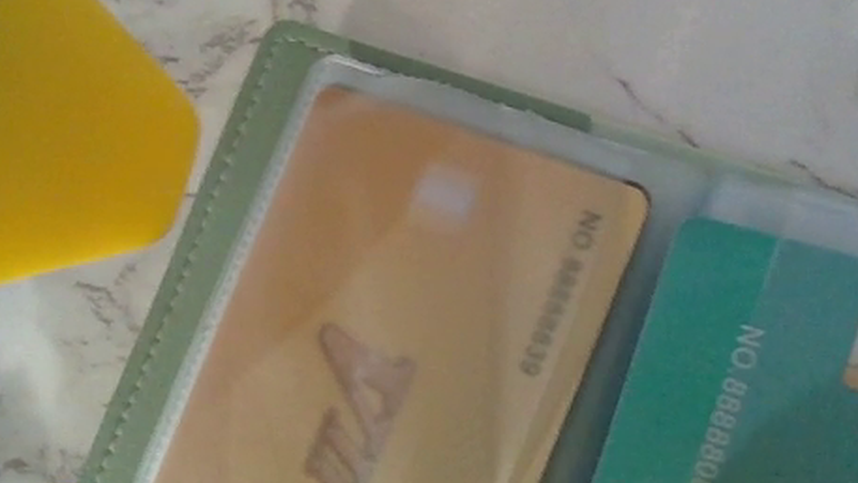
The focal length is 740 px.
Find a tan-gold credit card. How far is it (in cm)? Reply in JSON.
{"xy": [412, 318], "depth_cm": 10.9}
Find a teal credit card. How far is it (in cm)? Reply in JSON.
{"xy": [791, 389], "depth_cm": 9.2}
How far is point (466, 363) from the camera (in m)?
0.11
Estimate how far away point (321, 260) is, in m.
0.12
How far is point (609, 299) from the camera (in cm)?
10.2
